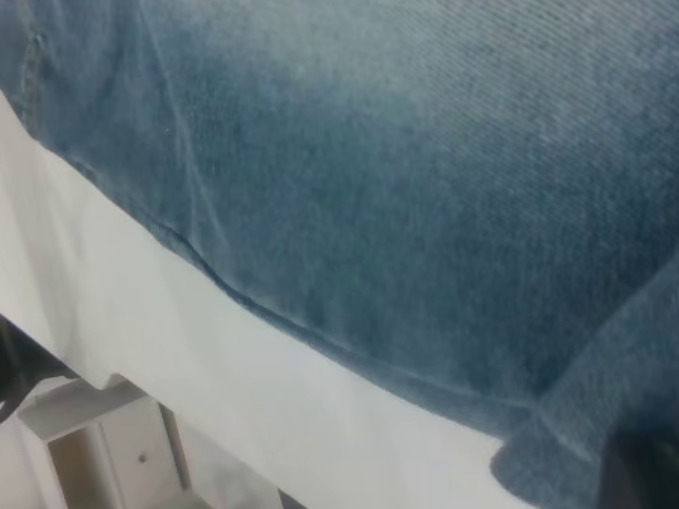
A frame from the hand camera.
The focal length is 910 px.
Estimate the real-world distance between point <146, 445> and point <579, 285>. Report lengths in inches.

87.9 inches

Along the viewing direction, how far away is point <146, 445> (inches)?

90.0 inches

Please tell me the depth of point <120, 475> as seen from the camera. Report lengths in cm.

226.7 centimeters

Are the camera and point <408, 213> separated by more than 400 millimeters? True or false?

false

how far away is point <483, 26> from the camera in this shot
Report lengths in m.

0.168 meters

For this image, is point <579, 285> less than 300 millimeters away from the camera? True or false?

true

